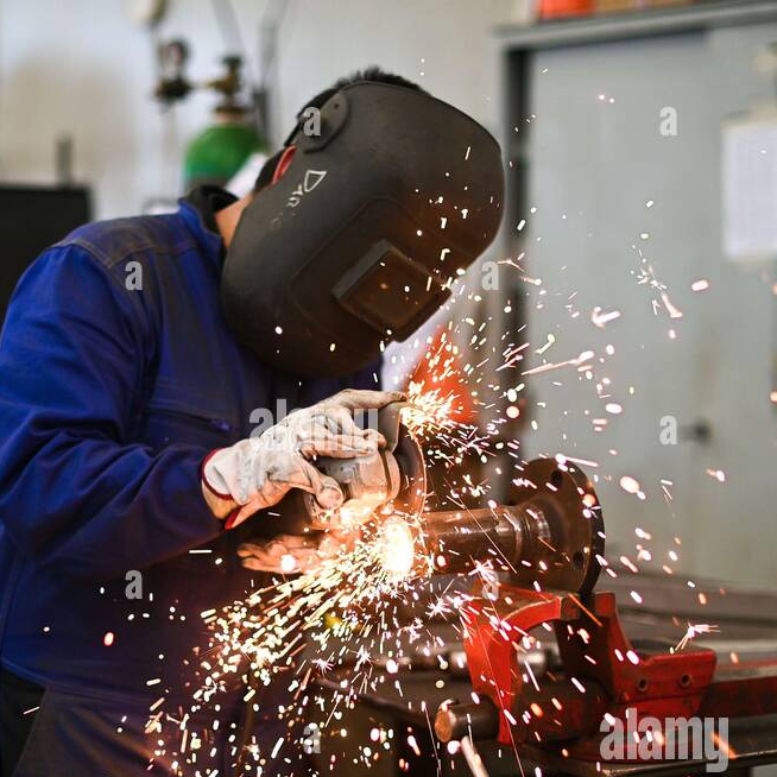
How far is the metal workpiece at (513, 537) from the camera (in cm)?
165.0
